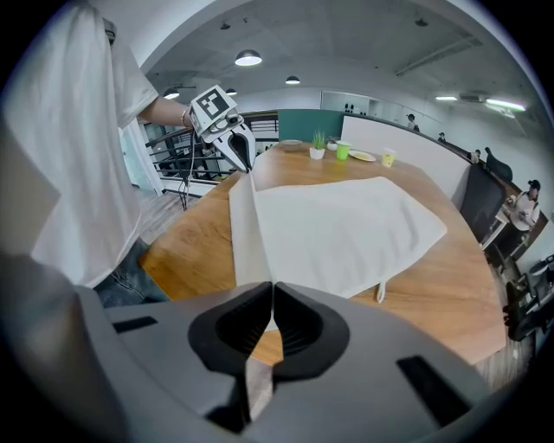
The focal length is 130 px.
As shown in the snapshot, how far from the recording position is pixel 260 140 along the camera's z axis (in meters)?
1.065

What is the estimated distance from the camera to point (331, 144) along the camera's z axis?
2.094 feet

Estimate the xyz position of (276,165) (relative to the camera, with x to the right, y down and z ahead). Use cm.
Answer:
(0.3, -22.0, 52.0)

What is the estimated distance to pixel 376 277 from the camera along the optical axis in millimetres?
174

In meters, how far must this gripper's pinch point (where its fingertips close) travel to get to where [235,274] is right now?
0.121

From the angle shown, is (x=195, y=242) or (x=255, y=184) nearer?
(x=195, y=242)

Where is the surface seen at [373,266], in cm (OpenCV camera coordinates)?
(17.0, 8.4, 18.8)

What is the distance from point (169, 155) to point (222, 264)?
18.306 feet

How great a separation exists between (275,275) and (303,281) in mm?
44

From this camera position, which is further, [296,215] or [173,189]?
[173,189]

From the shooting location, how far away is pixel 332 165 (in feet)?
1.657

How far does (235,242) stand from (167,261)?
15.6 centimetres

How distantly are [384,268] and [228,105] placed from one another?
43.6cm

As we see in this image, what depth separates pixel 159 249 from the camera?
9.52 inches

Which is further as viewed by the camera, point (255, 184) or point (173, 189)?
point (173, 189)

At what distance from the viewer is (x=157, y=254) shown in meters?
0.232

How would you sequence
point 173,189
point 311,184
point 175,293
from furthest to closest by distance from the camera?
point 173,189 → point 311,184 → point 175,293

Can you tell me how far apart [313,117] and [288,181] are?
67.0cm

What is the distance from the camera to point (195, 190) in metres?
1.867

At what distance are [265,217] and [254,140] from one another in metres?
0.188

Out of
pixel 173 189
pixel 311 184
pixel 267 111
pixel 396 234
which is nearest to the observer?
pixel 396 234

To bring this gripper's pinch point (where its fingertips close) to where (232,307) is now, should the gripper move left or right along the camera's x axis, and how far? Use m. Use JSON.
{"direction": "left", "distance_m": 0.019}

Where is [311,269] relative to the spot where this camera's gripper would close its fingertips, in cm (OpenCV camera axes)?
(6.4, 3.0, 9.2)

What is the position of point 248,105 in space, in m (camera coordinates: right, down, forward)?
(-1.210, -4.961, 4.560)

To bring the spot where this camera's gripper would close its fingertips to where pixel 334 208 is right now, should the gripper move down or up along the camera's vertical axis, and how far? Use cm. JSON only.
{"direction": "up", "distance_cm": 7.7}

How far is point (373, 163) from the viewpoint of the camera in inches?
21.09

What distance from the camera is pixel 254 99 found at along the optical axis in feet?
14.215
